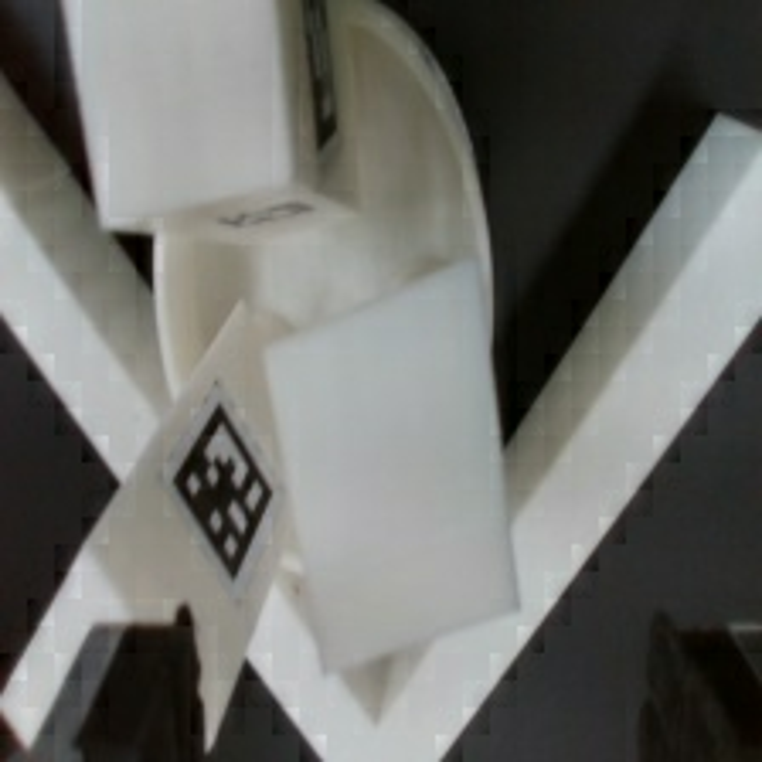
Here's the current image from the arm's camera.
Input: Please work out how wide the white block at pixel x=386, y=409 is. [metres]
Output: Just about 0.034 metres.
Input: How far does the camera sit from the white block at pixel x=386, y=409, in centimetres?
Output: The camera is 8.6 centimetres from the white block at pixel x=386, y=409.
